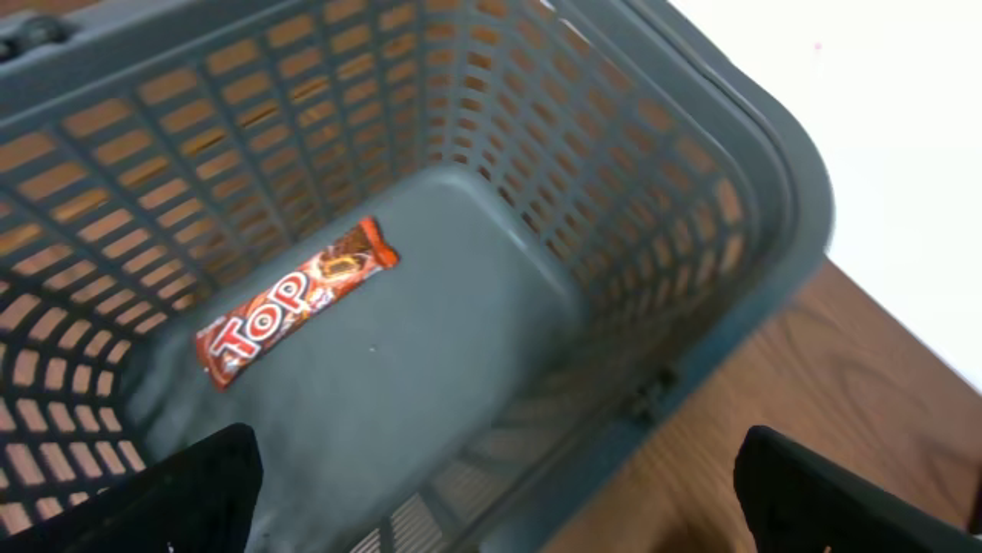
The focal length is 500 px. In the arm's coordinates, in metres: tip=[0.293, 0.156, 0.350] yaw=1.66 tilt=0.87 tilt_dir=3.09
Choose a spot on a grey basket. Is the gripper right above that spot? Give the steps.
Grey basket: pixel (588, 182)
Where the gripper would land: (422, 480)
Offset right in the image ≈ 0.106 m
Offset up in the image ≈ 0.208 m
Image right, in the arm's axes = (cos(yaw), sin(yaw)) = (cos(1.66), sin(1.66)) = (-0.089, 0.996)
Image up, in the arm's axes = (-sin(yaw), cos(yaw)) = (-0.996, -0.089)
Move = offset right · image right + offset up · image up = 0.106 · (-0.089, 0.996) + 0.208 · (-0.996, -0.089) = (-0.217, 0.087) m
New position = tip + move = (0.293, 0.156) + (-0.217, 0.087) = (0.076, 0.243) m
Distance to move = √((-0.217)² + 0.087²) = 0.234 m
Lined up (within 0.02 m)? 0.234 ≥ 0.02, so no
